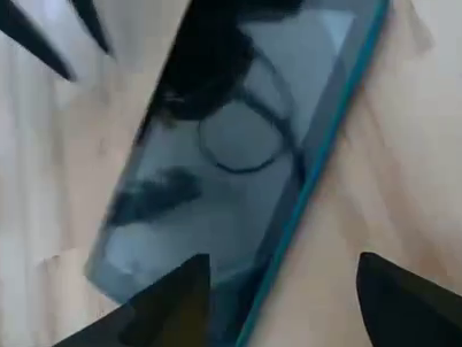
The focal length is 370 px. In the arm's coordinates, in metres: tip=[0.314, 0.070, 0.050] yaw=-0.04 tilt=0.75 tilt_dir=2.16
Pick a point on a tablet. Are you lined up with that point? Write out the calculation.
Tablet: pixel (270, 58)
Spot straight below the gripper: (337, 280)
Offset right in the image ≈ -0.023 m
Offset up in the image ≈ 0.103 m
Image right, in the arm's axes = (cos(yaw), sin(yaw)) = (cos(-0.04), sin(-0.04)) = (0.999, -0.040)
Image up, in the arm's axes = (-sin(yaw), cos(yaw)) = (0.040, 0.999)
Move = offset right * image right + offset up * image up = -0.023 * (0.999, -0.040) + 0.103 * (0.040, 0.999) = (-0.019, 0.104) m
Target = tip + move = (0.314, 0.070) + (-0.019, 0.104) = (0.295, 0.174) m
Length of the move = sqrt((-0.019)^2 + 0.104^2) = 0.106 m
Lined up (within 0.02 m)? 0.106 >= 0.02, so no
